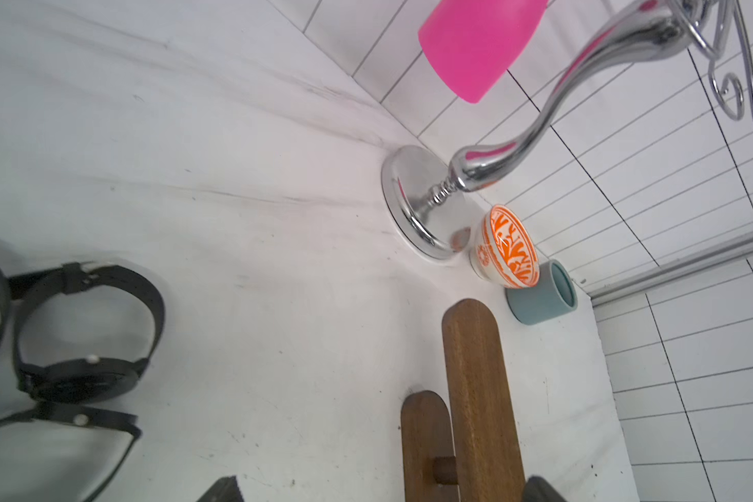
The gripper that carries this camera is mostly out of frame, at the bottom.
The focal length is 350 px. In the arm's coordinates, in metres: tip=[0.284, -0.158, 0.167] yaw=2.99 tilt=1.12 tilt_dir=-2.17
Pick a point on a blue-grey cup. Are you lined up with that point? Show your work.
Blue-grey cup: at (549, 300)
Spot straight below the gripper: (194, 491)
Gap right in the picture ≈ 0.387 m
Gap up in the picture ≈ 0.215 m
Picture right, in the arm's axes = (cos(yaw), sin(yaw)) = (cos(2.99), sin(2.99)) = (-0.989, 0.151)
Picture up, in the arm's axes = (-sin(yaw), cos(yaw)) = (-0.151, -0.989)
Move = gap right × picture right + gap up × picture up = 0.387 × (-0.989, 0.151) + 0.215 × (-0.151, -0.989) = (-0.415, -0.154) m
Target = tip + move = (0.284, -0.158) + (-0.415, -0.154) = (-0.131, -0.312) m
Distance to move = √((-0.415)² + (-0.154)²) = 0.443 m
Lined up (within 0.02 m)? 0.443 ≥ 0.02, so no
